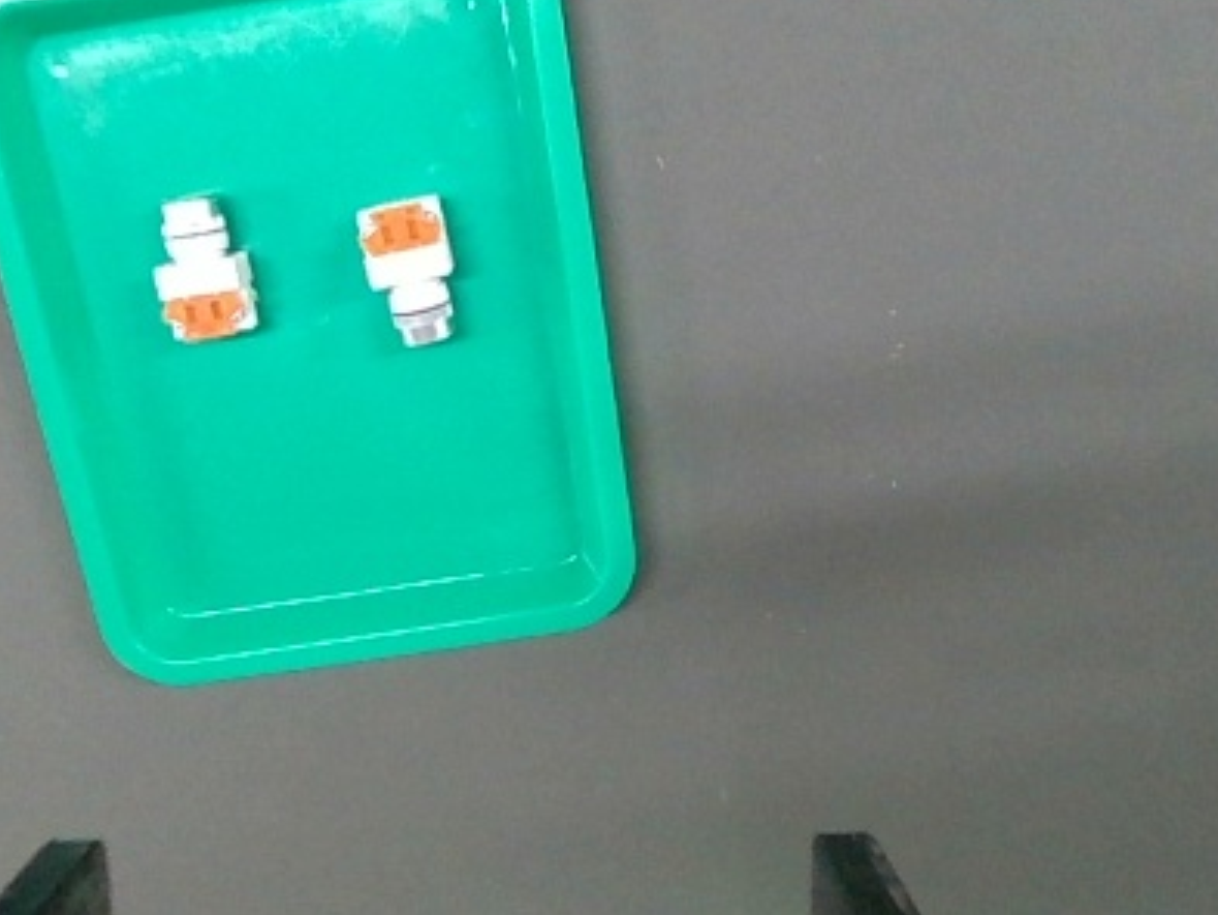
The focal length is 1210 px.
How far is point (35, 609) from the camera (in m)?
0.612
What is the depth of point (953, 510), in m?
0.604
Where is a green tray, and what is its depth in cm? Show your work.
Position in the image: (295, 494)
Opposite edges: (20, 342), (593, 254)
Apparent span = √((593 - 20)² + (342 - 254)²) = 580 px
Real span ≈ 26.3 cm
Depth = focal length · real span / apparent span = 1210 · 26.3 / 580 = 54.9 cm
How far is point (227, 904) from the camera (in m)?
0.665
